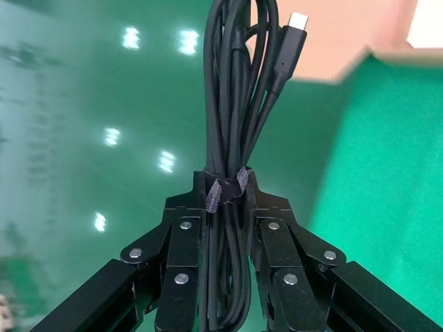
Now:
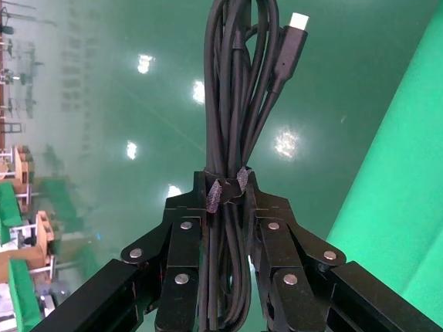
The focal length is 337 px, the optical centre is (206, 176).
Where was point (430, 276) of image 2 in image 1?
out of view
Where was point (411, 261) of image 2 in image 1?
hidden
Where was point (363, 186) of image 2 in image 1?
hidden
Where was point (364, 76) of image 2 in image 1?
[301, 152]
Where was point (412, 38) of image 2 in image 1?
[334, 121]
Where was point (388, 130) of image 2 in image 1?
[326, 198]
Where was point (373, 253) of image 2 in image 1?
hidden
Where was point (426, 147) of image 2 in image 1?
[359, 212]
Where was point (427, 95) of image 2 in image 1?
[352, 167]
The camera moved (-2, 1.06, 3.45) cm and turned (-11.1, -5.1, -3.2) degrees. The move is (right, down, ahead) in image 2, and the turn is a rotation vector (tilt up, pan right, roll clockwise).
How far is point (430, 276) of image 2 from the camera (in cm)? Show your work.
Match in image 1: out of view, so can't triangulate
Estimated depth ~ 42.2 cm
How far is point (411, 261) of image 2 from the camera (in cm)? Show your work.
Match in image 1: hidden, so can't triangulate
Estimated depth ~ 43.8 cm
